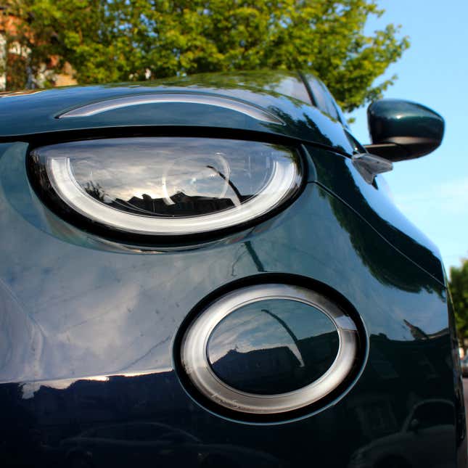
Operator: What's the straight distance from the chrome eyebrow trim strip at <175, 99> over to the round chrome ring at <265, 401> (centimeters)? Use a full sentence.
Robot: In the real scene, the chrome eyebrow trim strip at <175, 99> and the round chrome ring at <265, 401> are separated by 31.2 centimeters, point to point.
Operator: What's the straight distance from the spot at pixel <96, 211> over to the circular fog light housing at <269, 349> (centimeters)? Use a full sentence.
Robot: In the real scene, the spot at pixel <96, 211> and the circular fog light housing at <269, 349> are separated by 19.8 centimeters, point to point.
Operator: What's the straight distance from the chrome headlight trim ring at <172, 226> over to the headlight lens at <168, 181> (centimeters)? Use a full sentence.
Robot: In the real scene, the chrome headlight trim ring at <172, 226> and the headlight lens at <168, 181> are separated by 4.6 centimeters, point to point.
